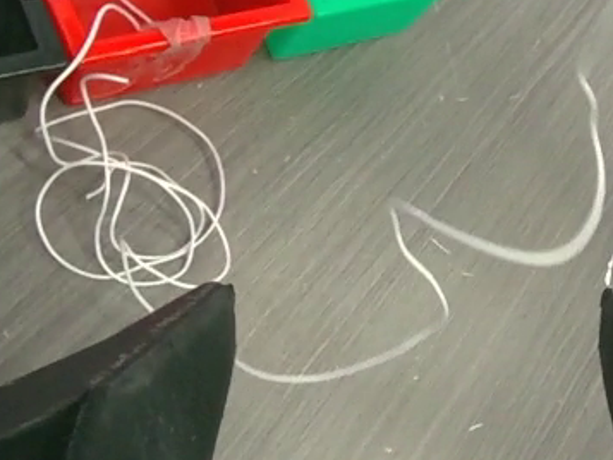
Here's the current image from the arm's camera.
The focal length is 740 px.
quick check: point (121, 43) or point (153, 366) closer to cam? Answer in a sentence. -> Point (153, 366) is the nearer one.
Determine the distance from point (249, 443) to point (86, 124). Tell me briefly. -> Just about 18.6 cm.
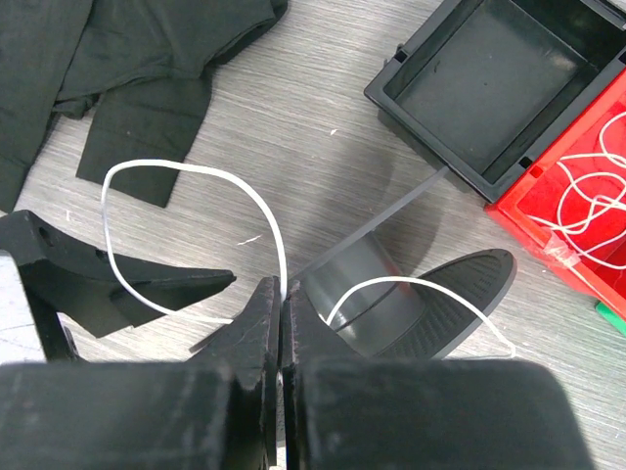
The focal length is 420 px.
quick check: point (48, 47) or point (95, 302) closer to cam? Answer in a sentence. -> Point (95, 302) is the nearer one.
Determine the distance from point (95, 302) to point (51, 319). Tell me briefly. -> Just about 1.8 cm.
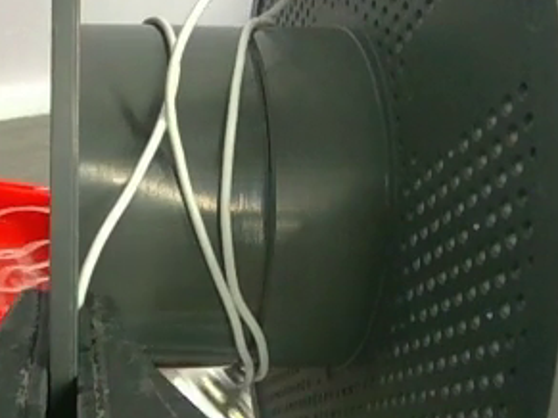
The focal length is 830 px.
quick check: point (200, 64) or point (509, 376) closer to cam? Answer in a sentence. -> Point (509, 376) is the nearer one.
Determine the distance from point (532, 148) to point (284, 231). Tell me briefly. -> Just about 4.7 cm.
